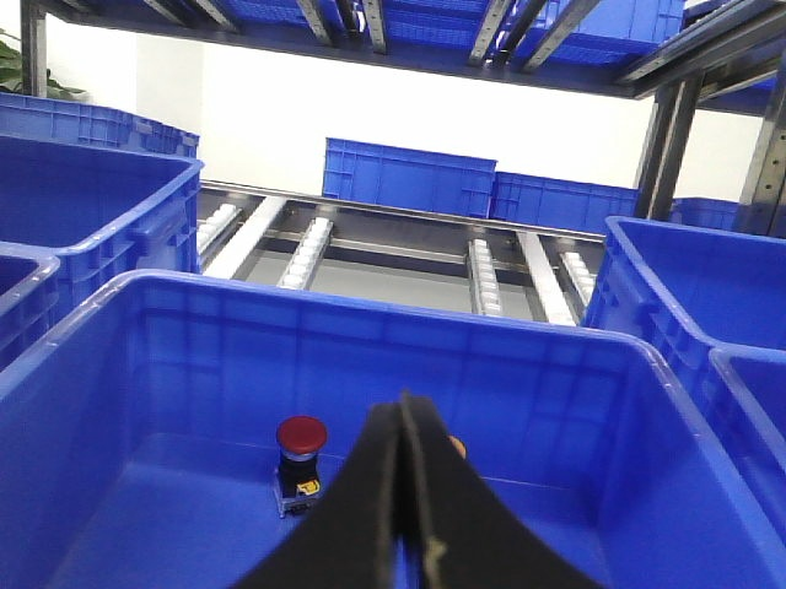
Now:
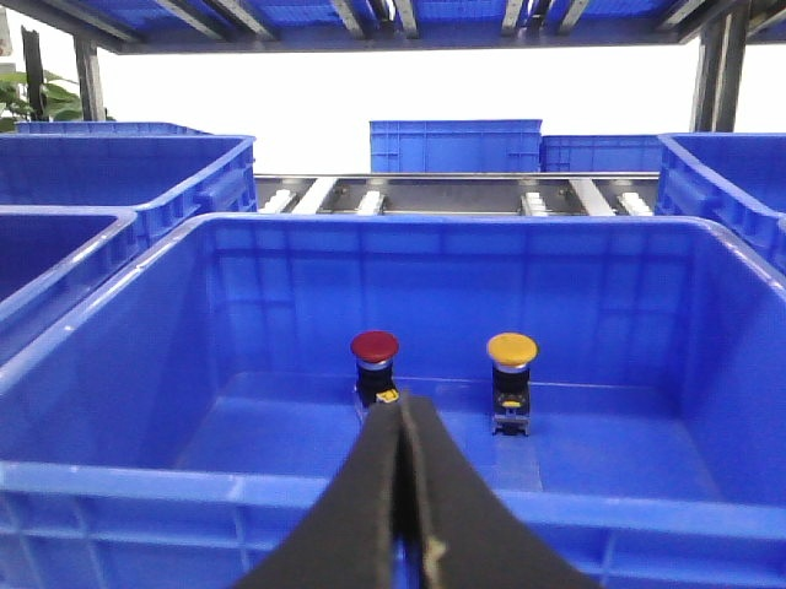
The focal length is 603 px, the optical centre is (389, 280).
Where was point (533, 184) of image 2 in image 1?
[481, 232]
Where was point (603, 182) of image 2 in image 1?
[548, 238]
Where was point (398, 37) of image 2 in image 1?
[365, 50]
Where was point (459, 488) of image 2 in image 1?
on the gripper
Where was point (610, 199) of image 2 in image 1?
[553, 256]
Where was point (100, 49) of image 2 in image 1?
[49, 15]
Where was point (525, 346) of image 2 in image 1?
hidden
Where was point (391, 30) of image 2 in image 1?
[359, 41]
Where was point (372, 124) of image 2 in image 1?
[329, 141]
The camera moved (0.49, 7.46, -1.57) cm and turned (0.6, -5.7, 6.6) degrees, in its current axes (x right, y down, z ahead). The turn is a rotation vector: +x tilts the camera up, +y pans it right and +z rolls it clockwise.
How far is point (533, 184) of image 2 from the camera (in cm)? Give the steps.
In image 1: (481, 232)
Lens distortion: small
Corrected for the turn = (481, 232) rotated by (-0.6, 5.7, -6.6) degrees = (537, 223)
Disparity in y = 223 − 184 = 39 px
Pixels from centre = 223 − 280 = -57 px
Depth = (focal length × move down − pixels from centre × move ahead) ÷ disparity = (603 × 7.46 − (-57) × (-1.57)) ÷ 39 = (4498.38 − 89.49) ÷ 39 = 4408.89 ÷ 39 = 113.0 cm
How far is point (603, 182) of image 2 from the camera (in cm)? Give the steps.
In image 1: (548, 238)
Lens distortion: small
Corrected for the turn = (548, 238) rotated by (-0.6, 5.7, -6.6) degrees = (608, 221)
Disparity in y = 221 − 182 = 39 px
Pixels from centre = 221 − 280 = -59 px
Depth = (focal length × move down − pixels from centre × move ahead) ÷ disparity = (603 × 7.46 − (-59) × (-1.57)) ÷ 39 = (4498.38 − 92.63) ÷ 39 = 4405.75 ÷ 39 = 113.0 cm
